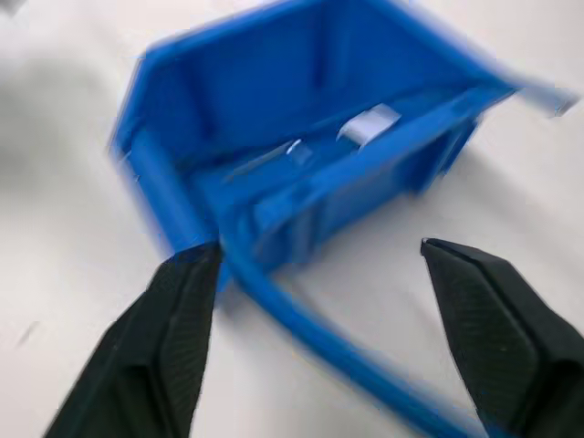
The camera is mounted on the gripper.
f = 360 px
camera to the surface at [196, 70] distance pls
19.6 cm
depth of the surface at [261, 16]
19.7 cm
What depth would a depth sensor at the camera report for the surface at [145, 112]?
19.3 cm
